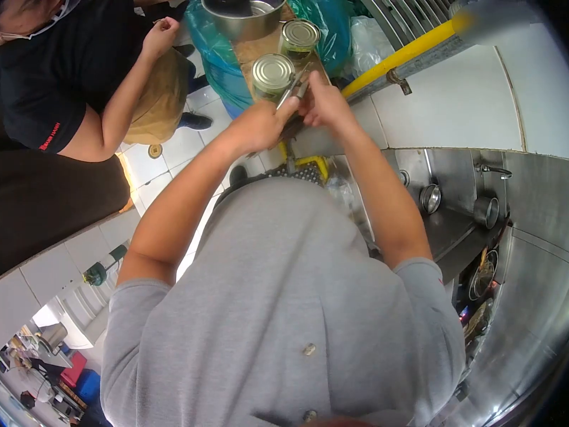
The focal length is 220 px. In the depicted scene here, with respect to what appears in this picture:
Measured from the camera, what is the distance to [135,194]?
4.197 feet

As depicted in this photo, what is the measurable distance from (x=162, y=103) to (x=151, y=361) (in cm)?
64.4

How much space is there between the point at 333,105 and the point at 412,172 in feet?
3.275

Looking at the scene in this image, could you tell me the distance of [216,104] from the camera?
128.1 centimetres

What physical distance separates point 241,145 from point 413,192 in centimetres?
119.9

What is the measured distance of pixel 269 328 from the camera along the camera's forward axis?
0.179 meters

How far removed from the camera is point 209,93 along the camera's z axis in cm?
124.8

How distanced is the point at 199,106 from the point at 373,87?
1284 millimetres

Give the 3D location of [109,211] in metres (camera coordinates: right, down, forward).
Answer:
(-1.125, -0.007, 1.082)

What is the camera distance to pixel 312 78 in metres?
0.368

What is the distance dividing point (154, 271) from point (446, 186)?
1.403 meters

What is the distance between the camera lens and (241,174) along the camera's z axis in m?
1.412

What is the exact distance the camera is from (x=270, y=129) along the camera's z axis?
0.326 metres

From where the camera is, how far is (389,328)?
18.1 centimetres

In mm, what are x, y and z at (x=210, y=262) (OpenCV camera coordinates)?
(-83, 56, 235)

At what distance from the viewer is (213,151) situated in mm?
301

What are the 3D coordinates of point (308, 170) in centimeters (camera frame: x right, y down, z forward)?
(16.4, -29.2, 147.8)
